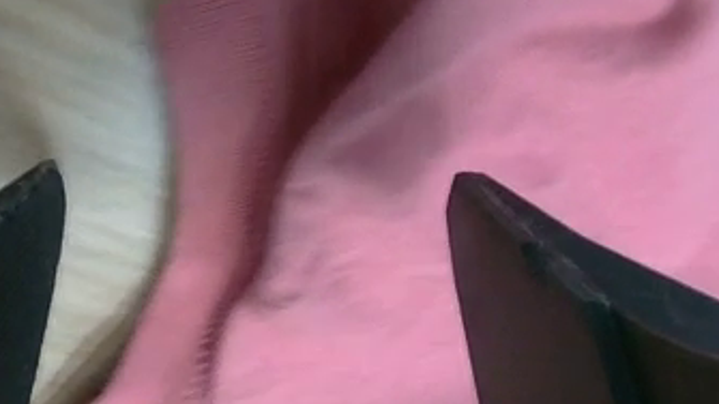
how much further does the gripper need to advance to be level with the red cloth near (x=411, y=7)
(Unit: centimeters) Digits only. 2.0
Tell me if the tool tip is pointed at the red cloth near (x=411, y=7) with no more than 2cm of miss. No
